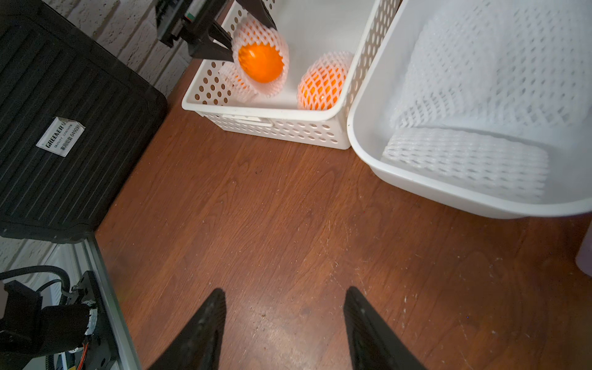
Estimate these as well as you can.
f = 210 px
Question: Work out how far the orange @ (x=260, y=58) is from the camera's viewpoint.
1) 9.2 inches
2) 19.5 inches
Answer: 1

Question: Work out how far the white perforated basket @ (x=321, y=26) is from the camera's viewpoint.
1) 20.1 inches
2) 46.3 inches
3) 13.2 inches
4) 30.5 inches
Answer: 3

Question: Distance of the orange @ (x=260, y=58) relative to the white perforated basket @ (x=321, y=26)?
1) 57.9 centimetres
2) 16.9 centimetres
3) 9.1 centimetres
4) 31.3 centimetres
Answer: 2

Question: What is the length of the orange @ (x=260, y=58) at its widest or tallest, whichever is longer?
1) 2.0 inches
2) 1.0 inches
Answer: 1

